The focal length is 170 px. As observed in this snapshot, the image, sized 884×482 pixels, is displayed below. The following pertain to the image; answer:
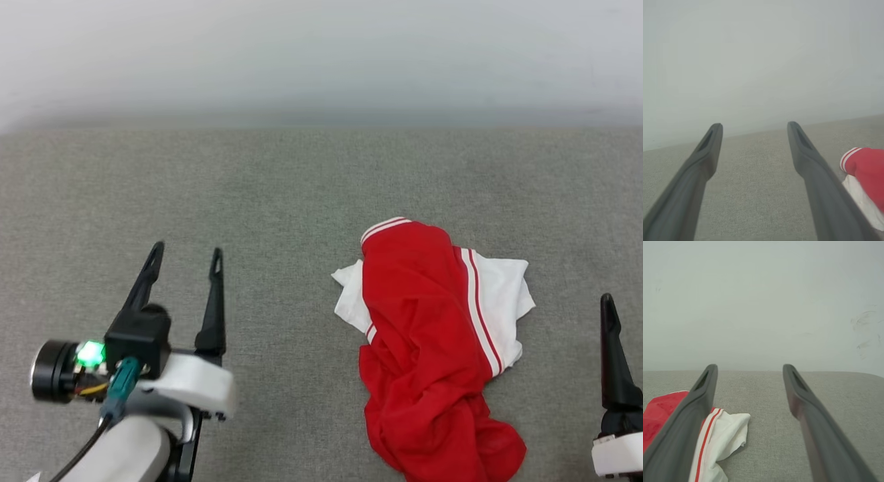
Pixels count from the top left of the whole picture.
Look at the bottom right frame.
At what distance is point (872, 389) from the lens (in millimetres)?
408

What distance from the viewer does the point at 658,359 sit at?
0.675 m

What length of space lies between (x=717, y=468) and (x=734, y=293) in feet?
1.752

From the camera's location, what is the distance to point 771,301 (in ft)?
1.901

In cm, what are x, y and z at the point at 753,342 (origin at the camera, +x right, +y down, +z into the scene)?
(-3.8, -7.6, 63.8)

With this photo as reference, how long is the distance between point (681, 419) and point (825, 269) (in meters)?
0.620

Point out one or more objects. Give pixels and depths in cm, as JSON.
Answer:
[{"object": "garment", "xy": [648, 428], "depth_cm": 19.0}]

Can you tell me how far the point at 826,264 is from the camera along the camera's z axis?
536 millimetres

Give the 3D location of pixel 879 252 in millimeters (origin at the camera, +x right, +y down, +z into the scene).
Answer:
(362, -341, 521)

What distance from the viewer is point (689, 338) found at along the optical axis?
63.5 cm

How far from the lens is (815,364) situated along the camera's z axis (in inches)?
26.42

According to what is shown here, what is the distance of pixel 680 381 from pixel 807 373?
1.169 ft

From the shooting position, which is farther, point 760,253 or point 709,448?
point 760,253

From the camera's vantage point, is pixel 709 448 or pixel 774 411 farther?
pixel 774 411

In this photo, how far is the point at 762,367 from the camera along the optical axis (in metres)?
0.678

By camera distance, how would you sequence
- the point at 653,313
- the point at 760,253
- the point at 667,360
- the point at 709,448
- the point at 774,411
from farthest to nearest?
the point at 667,360
the point at 653,313
the point at 760,253
the point at 774,411
the point at 709,448

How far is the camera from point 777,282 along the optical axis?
557 millimetres

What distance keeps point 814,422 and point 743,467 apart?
0.651 ft
